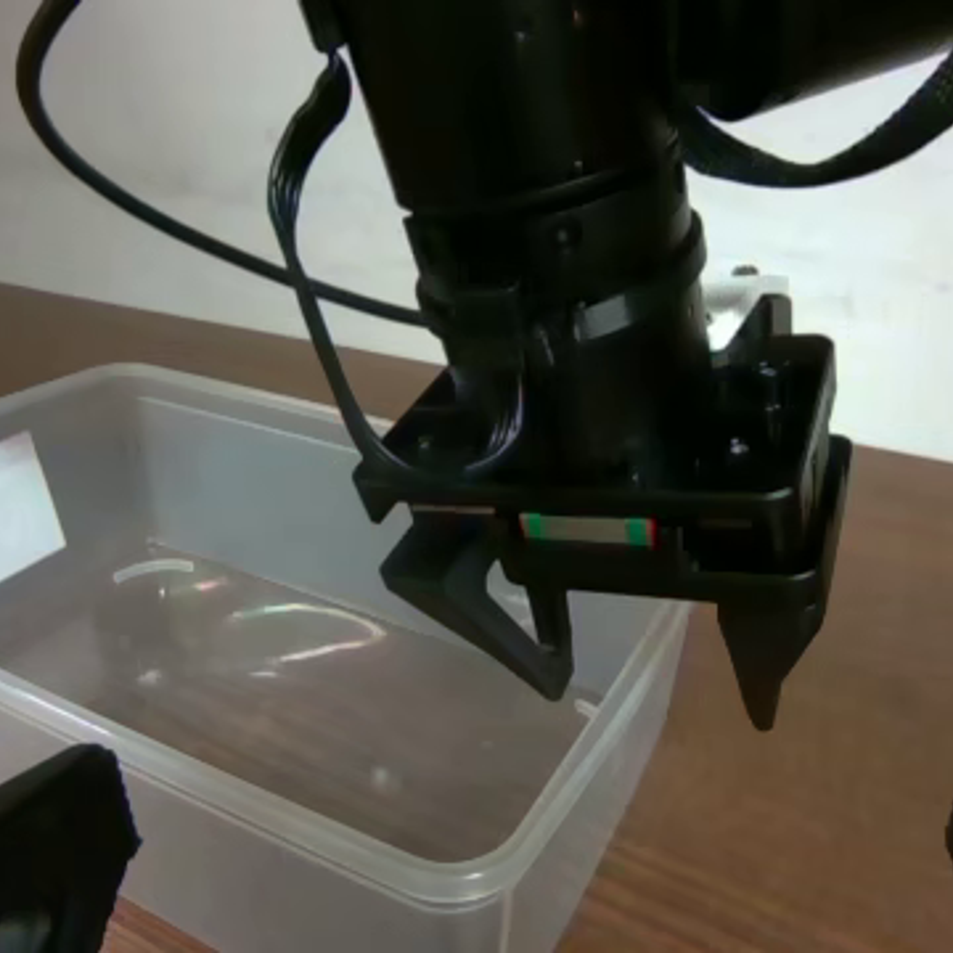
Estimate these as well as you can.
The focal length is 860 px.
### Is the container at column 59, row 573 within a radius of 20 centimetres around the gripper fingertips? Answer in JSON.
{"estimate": false}

